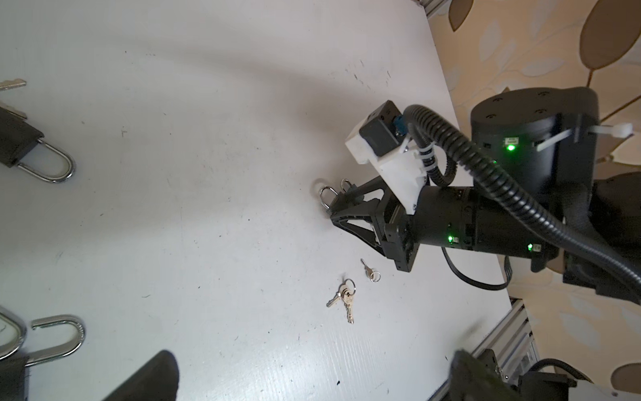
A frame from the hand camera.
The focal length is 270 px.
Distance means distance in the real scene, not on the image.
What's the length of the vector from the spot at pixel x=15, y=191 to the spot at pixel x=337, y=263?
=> About 30.6cm
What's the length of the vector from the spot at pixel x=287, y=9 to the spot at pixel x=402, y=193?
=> About 32.6cm
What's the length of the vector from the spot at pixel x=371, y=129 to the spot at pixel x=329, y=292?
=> About 19.6cm
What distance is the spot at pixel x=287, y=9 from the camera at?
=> About 41.1cm
